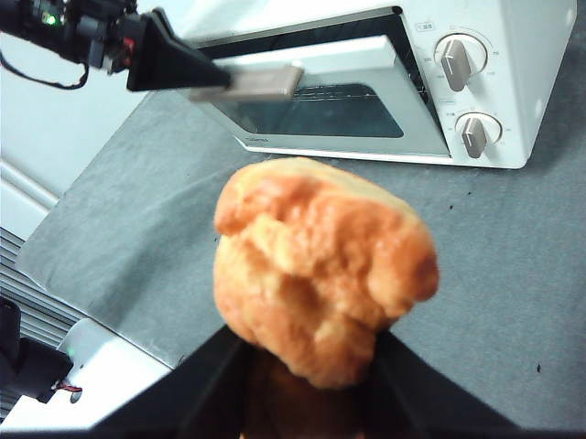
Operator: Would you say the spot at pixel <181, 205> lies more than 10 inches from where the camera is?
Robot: yes
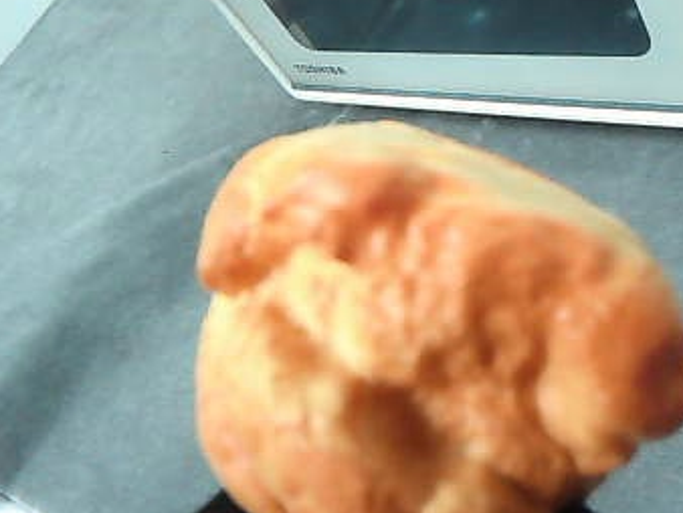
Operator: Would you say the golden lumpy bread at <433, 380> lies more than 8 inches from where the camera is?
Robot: no
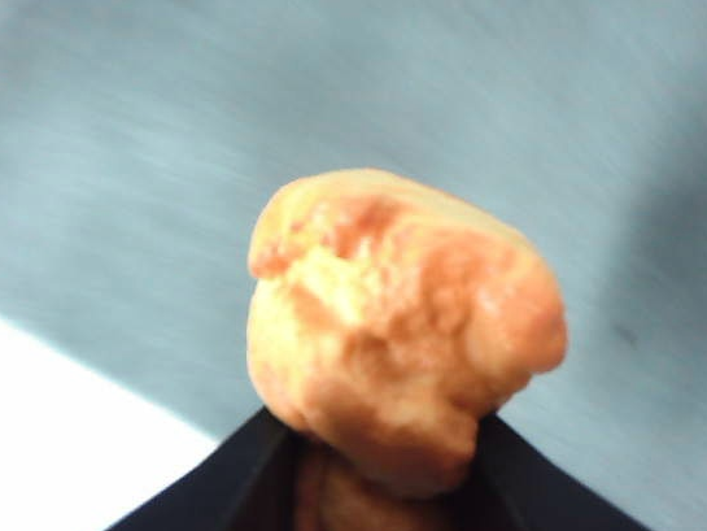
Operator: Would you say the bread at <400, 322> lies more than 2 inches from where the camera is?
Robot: yes
